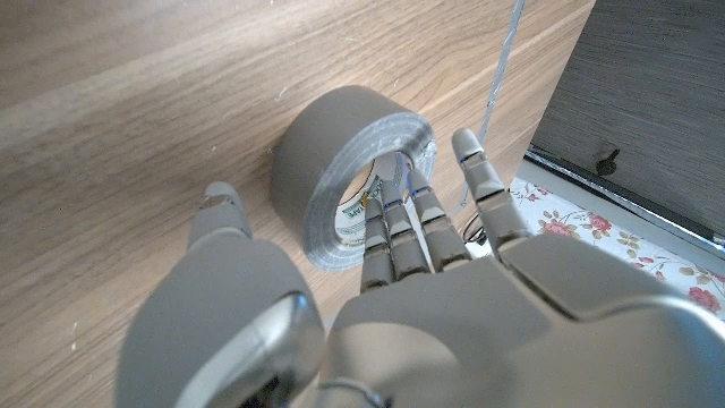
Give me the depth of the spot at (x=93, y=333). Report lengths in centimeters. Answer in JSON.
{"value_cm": 15.8}
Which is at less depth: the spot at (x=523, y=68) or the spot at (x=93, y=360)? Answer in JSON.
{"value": "spot at (x=93, y=360)"}
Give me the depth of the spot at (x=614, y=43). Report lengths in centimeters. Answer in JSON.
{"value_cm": 115.9}
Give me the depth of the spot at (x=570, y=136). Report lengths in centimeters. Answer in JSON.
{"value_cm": 152.4}
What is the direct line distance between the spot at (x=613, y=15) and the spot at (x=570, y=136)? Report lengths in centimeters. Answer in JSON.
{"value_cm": 58.4}
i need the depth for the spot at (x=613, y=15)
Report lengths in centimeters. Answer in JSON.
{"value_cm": 110.9}
